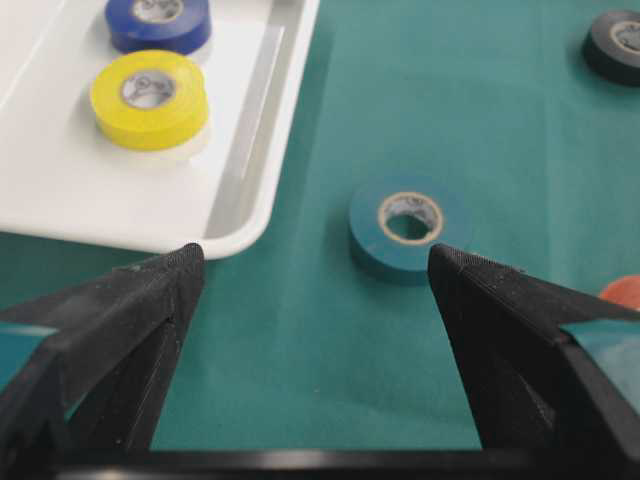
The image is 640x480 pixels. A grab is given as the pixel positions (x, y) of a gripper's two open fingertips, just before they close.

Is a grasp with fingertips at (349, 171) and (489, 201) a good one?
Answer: No

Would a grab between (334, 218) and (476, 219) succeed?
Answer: Yes

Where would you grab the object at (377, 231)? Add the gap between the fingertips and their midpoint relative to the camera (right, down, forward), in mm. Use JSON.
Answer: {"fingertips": [[335, 211], [481, 249]], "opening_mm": 90, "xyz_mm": [55, 0, 386]}

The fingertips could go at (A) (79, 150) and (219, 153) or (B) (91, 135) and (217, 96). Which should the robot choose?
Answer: B

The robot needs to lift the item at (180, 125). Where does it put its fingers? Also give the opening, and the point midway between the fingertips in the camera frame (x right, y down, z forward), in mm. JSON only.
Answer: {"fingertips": [[84, 119], [217, 95]], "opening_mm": 90, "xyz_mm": [-111, -83, 434]}

